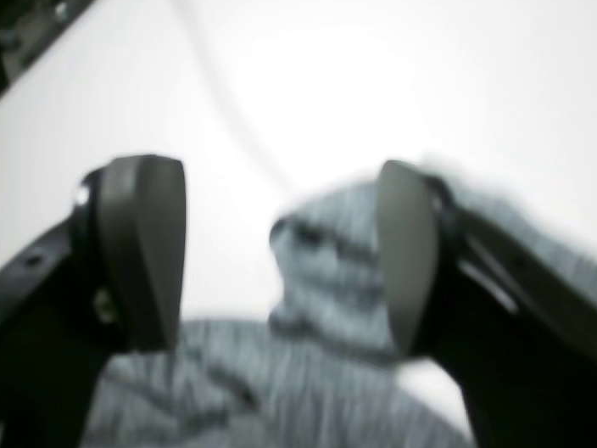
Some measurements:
depth margin the spot at [63, 92] over the spot at [578, 263] (inches): 9
depth reading for the spot at [470, 41] (inches): 12
estimated depth of the spot at [198, 296] (inches): 10
camera-to-spot at [229, 212] distance (inches): 11
the spot at [276, 383] range from camera (inches): 9
distance from camera to the spot at [521, 175] (inches): 9
3D dist the spot at [276, 383] to the spot at [63, 92] (inches): 15
